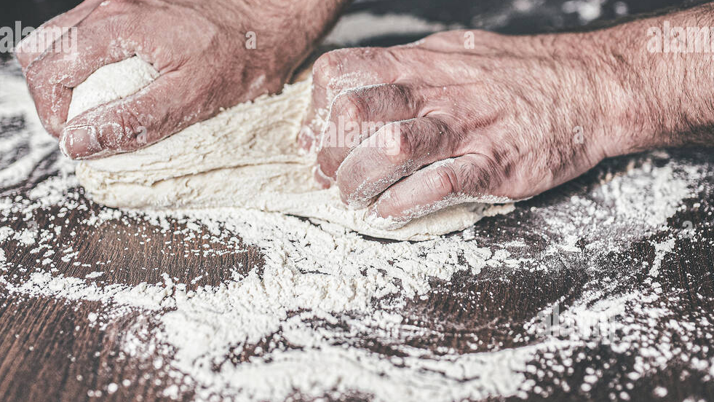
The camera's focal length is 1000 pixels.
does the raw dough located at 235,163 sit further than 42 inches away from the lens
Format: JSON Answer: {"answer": false}
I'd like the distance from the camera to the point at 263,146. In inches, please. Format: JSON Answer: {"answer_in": 21.6}
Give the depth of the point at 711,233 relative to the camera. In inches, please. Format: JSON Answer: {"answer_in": 20.1}
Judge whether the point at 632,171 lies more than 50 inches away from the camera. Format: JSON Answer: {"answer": false}
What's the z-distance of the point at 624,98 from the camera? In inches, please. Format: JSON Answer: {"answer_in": 20.6}
